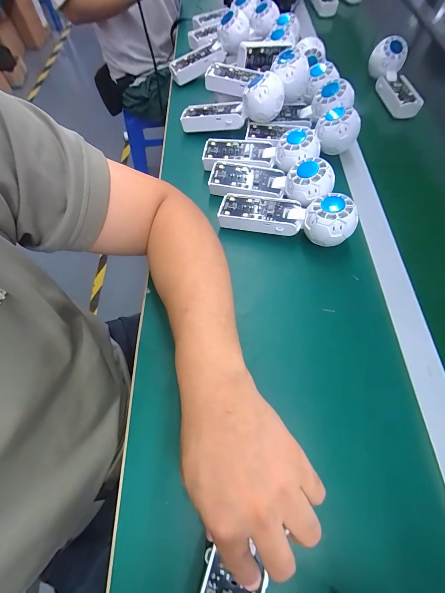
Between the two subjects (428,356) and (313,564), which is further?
(428,356)

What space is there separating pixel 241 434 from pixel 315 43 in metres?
0.635

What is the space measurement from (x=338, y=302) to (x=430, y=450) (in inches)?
6.83

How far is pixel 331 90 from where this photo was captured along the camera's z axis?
0.408 m

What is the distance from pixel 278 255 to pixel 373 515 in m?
0.294

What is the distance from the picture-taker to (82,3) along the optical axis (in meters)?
0.749

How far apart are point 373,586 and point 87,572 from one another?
344 mm

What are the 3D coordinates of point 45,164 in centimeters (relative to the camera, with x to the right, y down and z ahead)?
(-13.3, -9.9, 19.4)

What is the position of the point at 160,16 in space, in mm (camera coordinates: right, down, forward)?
(-176, -793, 730)

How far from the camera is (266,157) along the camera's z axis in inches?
15.40

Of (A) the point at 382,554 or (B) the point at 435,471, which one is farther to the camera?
(B) the point at 435,471

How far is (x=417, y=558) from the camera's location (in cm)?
21.0

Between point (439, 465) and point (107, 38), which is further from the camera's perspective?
point (107, 38)

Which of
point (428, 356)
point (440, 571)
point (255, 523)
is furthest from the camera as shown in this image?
point (428, 356)

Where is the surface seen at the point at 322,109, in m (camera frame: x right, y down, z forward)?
(0.161, -0.302, 0.417)

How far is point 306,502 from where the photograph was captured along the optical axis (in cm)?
17.6

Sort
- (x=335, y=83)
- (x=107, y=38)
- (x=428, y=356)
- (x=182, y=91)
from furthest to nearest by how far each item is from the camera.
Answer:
(x=107, y=38) > (x=182, y=91) > (x=335, y=83) > (x=428, y=356)

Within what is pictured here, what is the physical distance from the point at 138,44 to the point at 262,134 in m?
0.699

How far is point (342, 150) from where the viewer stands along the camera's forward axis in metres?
0.407

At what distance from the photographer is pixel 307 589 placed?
21.5cm

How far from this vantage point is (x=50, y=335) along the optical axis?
0.745 ft

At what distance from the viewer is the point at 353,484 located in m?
0.261

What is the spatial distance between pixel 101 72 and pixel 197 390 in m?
1.265
